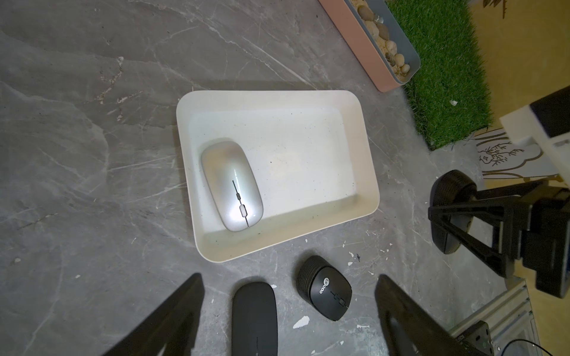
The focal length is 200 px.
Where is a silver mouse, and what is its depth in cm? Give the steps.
Location: (230, 184)
Endpoints: (216, 142), (248, 226)
Size in the image = sqrt((248 - 216)^2 + (226 - 142)^2) = 90 px
Actual size ≈ 11.2 cm
Depth = focal length * actual size / size in the image = 200 * 11.2 / 90 = 24.9 cm
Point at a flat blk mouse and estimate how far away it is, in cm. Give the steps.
Location: (254, 318)
Endpoints: (231, 318), (277, 318)
Size in the image = 277 - 231 = 46 px
Actual size ≈ 5.7 cm
Depth = focal length * actual size / size in the image = 200 * 5.7 / 46 = 24.8 cm
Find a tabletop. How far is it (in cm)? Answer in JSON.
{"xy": [77, 155], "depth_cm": 21.7}
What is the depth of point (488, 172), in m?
0.51
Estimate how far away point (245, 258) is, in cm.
26.9
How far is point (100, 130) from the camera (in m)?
0.23
